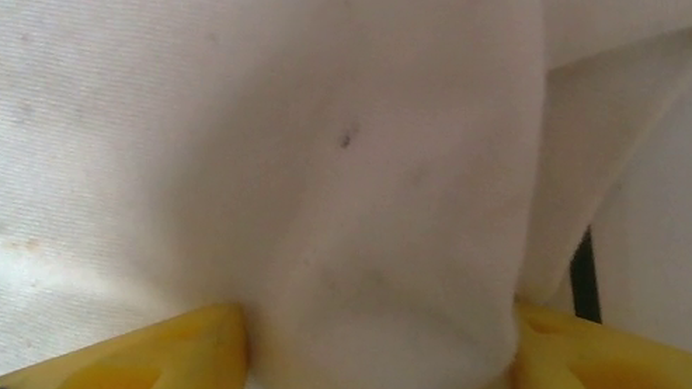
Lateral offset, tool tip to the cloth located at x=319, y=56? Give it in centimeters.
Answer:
0.7 centimeters left
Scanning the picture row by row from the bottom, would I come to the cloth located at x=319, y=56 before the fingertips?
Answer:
no
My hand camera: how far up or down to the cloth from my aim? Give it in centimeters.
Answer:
4.3 centimeters up
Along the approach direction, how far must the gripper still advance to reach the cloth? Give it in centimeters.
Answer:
roughly 1.6 centimeters
